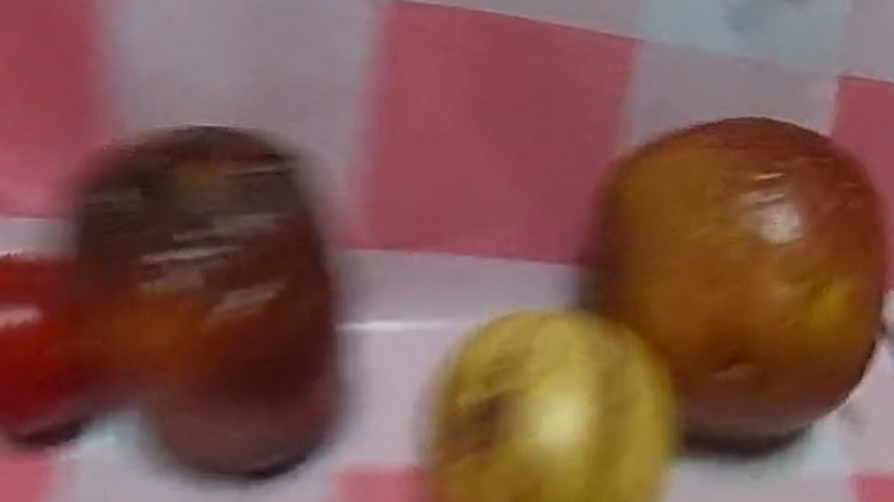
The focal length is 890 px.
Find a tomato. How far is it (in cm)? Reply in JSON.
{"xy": [10, 318], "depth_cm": 15.2}
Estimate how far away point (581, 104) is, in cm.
19.0
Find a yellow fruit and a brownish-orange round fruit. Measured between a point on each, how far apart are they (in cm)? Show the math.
Yellow fruit: pixel (555, 416), depth ≈ 14.4 cm
Brownish-orange round fruit: pixel (738, 245), depth ≈ 15.9 cm
Offset in the image plane ≈ 4.6 cm
Depth offset = 15.9 − 14.4 = 1.5 cm
Straight-line distance = √(offset in the image plane² + depth offset²) = √(4.6² + 1.5²) = 4.8 cm
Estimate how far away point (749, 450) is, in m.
0.197
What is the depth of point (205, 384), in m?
0.137
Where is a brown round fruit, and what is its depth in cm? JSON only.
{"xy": [202, 279], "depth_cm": 13.3}
